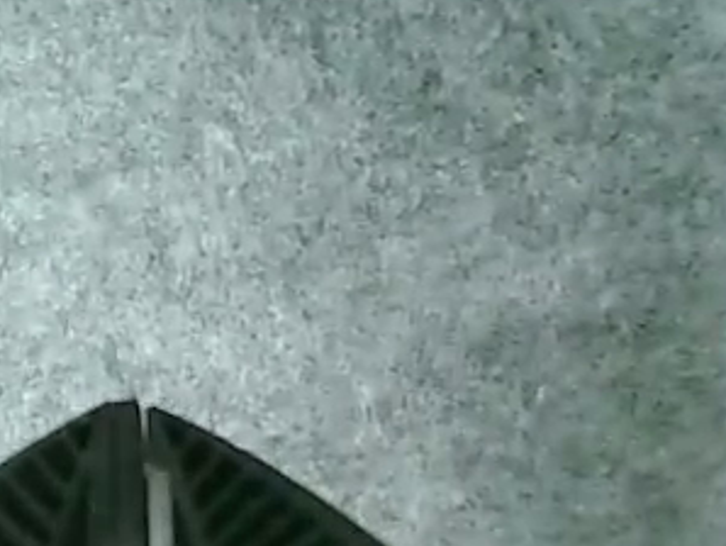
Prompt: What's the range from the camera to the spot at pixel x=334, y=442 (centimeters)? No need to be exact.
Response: 21 centimeters

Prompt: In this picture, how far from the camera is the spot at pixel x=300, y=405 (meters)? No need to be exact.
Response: 0.21 meters

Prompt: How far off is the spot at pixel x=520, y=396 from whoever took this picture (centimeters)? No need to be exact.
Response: 21 centimeters

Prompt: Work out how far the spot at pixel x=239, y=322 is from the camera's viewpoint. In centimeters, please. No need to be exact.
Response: 20 centimeters

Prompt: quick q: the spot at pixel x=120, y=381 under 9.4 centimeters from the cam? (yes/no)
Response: no

